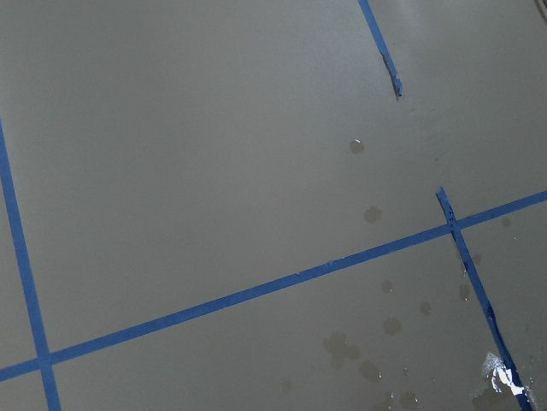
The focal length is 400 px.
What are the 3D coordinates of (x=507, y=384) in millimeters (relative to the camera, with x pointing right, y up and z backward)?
(223, -169, -377)

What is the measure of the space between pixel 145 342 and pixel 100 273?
2.95 inches

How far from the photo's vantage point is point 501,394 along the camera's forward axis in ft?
1.229

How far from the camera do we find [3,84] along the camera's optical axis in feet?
1.283

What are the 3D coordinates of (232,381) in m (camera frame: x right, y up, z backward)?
(-0.037, -0.156, -0.356)

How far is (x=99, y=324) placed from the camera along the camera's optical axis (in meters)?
0.356

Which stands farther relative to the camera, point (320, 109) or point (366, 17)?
point (366, 17)

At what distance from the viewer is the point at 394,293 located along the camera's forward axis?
385mm

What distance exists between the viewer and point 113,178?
0.382 m

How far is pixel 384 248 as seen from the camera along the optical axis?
39.3cm

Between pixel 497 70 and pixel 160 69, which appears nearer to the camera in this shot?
pixel 160 69

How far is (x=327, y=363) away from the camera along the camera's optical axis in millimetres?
367

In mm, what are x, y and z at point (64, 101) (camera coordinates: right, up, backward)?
(-208, 105, -393)

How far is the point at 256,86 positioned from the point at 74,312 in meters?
0.279

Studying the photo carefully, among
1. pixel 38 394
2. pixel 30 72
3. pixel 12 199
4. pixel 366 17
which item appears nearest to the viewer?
pixel 38 394

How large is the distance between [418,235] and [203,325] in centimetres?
22.7

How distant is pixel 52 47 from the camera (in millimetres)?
403

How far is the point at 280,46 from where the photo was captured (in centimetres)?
42.7

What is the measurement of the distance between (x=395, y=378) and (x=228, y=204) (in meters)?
0.227

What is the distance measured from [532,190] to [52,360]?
0.498 metres

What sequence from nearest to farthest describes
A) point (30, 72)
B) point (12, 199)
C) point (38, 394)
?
point (38, 394)
point (12, 199)
point (30, 72)

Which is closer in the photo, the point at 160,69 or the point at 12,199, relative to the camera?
the point at 12,199

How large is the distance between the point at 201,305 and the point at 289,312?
0.269 feet
